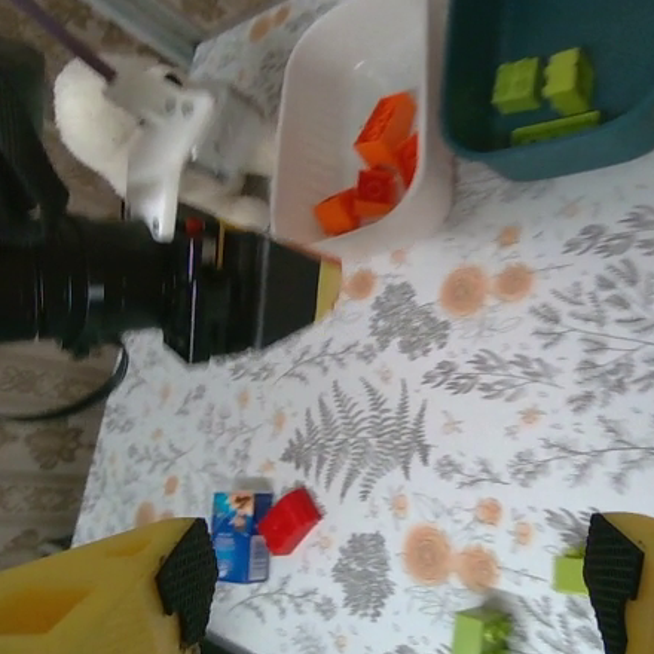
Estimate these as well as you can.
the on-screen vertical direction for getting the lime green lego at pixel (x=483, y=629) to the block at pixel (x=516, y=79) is up
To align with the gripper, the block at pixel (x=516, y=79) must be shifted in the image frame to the left.
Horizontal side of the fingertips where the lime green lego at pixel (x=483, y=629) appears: right
